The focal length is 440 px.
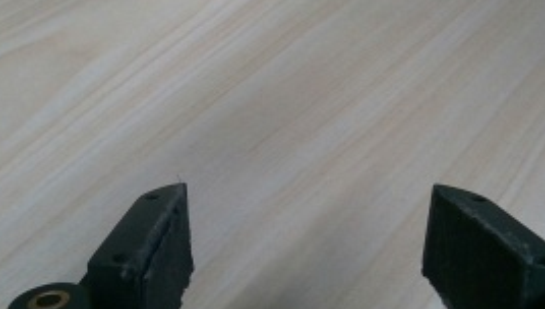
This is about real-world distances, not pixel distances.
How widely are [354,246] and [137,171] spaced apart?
0.081m

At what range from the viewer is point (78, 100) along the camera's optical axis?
0.552 feet

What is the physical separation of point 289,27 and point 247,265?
0.107 metres

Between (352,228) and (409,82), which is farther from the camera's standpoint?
(409,82)

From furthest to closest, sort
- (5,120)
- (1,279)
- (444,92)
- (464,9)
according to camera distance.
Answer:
(464,9) → (444,92) → (5,120) → (1,279)

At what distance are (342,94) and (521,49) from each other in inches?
3.57

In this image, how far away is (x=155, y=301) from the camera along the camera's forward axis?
0.247 ft

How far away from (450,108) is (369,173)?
1.93 inches

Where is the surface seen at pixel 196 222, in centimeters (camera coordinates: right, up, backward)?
(-2.6, -2.3, -14.9)

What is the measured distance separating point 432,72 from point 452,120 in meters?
0.025

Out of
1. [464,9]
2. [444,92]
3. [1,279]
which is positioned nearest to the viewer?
[1,279]

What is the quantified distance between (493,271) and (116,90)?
14.5 cm

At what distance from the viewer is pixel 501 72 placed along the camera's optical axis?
19.6cm

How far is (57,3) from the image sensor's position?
19.0 centimetres

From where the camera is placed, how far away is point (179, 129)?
16.7 centimetres

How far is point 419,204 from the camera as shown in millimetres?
161

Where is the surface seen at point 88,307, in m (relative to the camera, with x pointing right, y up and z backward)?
(-0.028, -0.023, -0.065)

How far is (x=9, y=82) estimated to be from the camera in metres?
0.169

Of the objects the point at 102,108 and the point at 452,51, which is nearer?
the point at 102,108

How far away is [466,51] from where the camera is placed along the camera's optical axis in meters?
0.200

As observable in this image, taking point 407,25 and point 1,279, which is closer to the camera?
point 1,279

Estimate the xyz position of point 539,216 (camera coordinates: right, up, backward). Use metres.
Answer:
(0.100, -0.023, -0.163)

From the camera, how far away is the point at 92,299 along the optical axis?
69 millimetres
